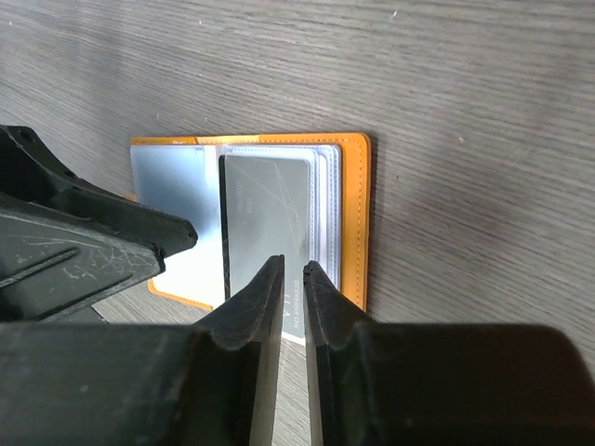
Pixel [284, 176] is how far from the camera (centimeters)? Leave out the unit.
16.6

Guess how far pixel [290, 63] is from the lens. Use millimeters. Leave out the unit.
162

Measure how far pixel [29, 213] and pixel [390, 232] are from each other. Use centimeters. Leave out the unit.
14.9

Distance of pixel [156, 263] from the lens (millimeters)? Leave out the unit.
156

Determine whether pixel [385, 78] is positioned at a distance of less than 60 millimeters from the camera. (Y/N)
N.

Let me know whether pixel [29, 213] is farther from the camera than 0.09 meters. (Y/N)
Y.

